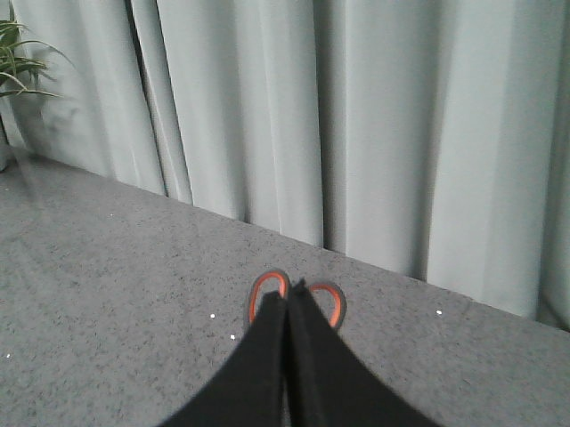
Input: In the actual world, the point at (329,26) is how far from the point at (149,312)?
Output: about 0.409 m
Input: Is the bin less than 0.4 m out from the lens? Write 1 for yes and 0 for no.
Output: no bin in view
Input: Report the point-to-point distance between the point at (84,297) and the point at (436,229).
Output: about 0.454 m
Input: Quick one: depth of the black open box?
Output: not in the image
